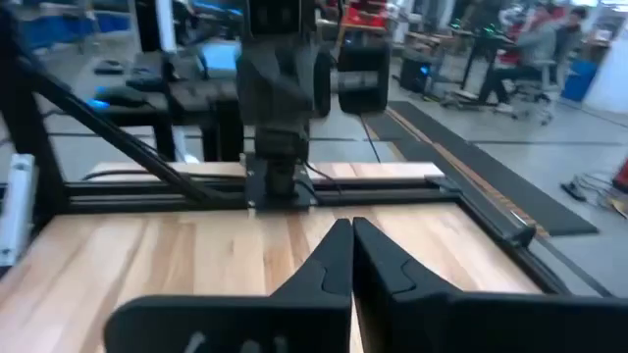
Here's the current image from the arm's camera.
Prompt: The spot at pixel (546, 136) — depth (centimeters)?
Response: 409.5 centimeters

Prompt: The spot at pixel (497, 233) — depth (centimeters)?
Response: 56.7 centimeters

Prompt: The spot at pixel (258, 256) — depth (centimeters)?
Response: 48.2 centimeters

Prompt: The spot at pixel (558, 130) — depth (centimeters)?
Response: 436.7 centimeters

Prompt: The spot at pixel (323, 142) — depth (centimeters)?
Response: 315.6 centimeters

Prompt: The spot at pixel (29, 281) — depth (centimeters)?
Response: 40.1 centimeters

